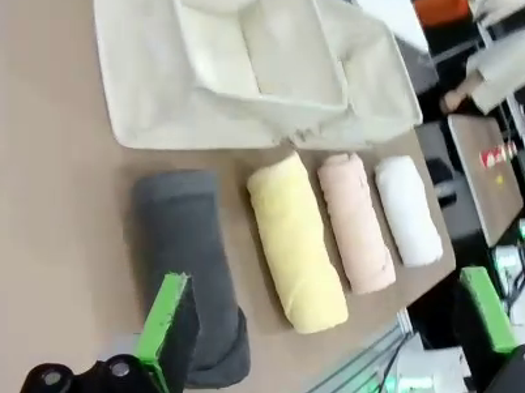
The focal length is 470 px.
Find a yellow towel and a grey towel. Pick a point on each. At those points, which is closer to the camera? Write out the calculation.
Yellow towel: at (295, 243), depth ~ 56.1 cm
Grey towel: at (191, 263), depth ~ 40.1 cm
Comparison: 40.1 < 56.1
Closer to the camera: grey towel
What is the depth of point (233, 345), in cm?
40.3
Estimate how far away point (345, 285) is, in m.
0.716
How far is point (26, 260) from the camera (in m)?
0.336
